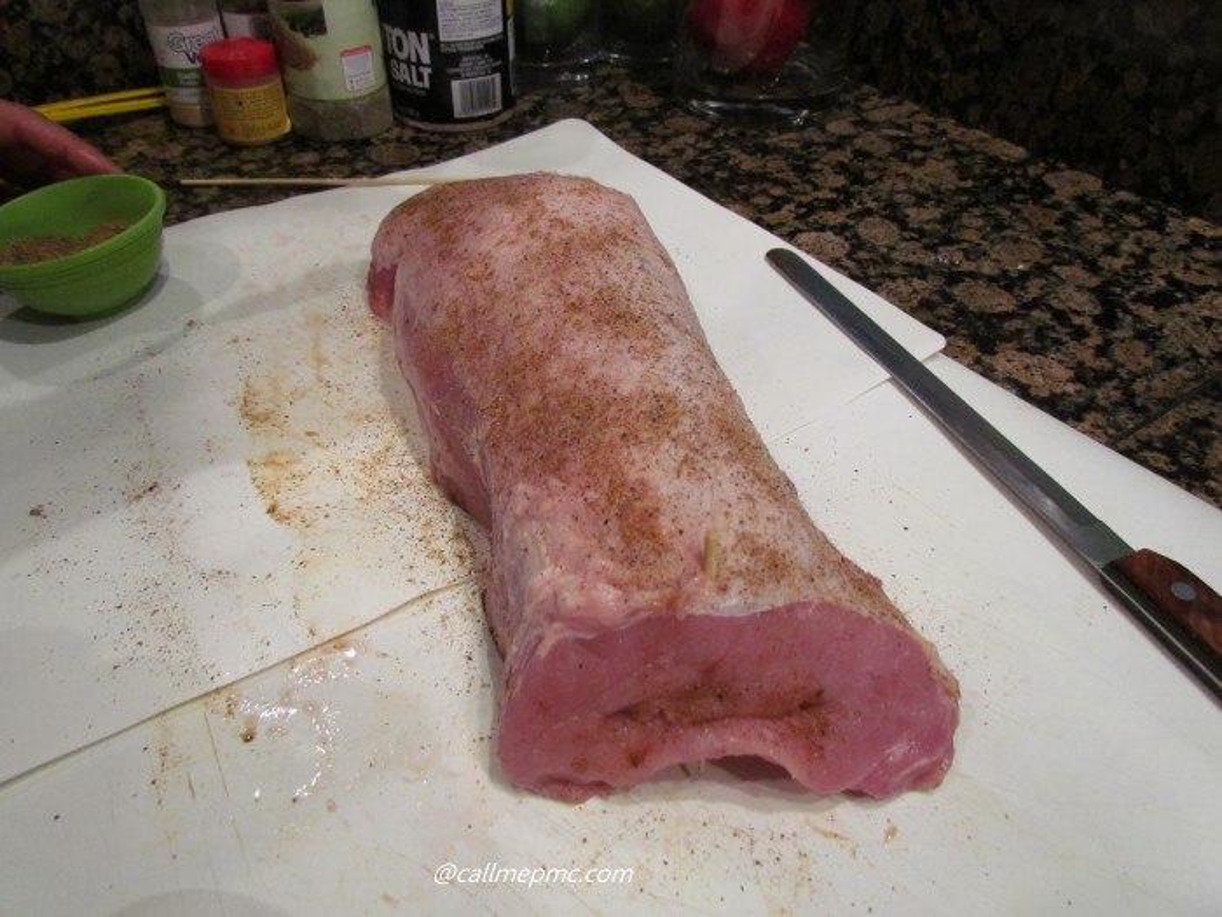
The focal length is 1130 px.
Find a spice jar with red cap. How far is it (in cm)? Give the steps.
Pixel: (245, 91)
Opposite edges: (229, 39), (262, 142)
Span in the image = sqrt((262 - 229)^2 + (142 - 39)^2) = 108 px
Physical span: about 6.4 cm
Distance from the camera = focal length * physical span / span in the image = 1130 * 6.4 / 108 = 67.0 cm
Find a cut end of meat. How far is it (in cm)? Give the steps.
Pixel: (732, 704)
Opposite edges: (501, 715), (955, 697)
Span in the image = sqrt((955 - 501)^2 + (715 - 697)^2) = 454 px
Physical span: about 14.6 cm
Distance from the camera = focal length * physical span / span in the image = 1130 * 14.6 / 454 = 36.3 cm
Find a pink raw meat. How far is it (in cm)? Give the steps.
Pixel: (636, 510)
Opposite edges: (426, 191), (819, 788)
Span in the image = sqrt((819 - 426)^2 + (788 - 191)^2) = 715 px
Physical span: about 23.2 cm
Distance from the camera = focal length * physical span / span in the image = 1130 * 23.2 / 715 = 36.7 cm
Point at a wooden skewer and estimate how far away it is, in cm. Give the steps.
Pixel: (318, 180)
Opposite edges: (178, 180), (465, 180)
Span in the image = 465 - 178 = 287 px
Physical span: about 15.5 cm
Distance from the camera = focal length * physical span / span in the image = 1130 * 15.5 / 287 = 61.0 cm
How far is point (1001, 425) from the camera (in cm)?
47.3
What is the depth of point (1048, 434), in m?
0.468
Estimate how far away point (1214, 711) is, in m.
0.381
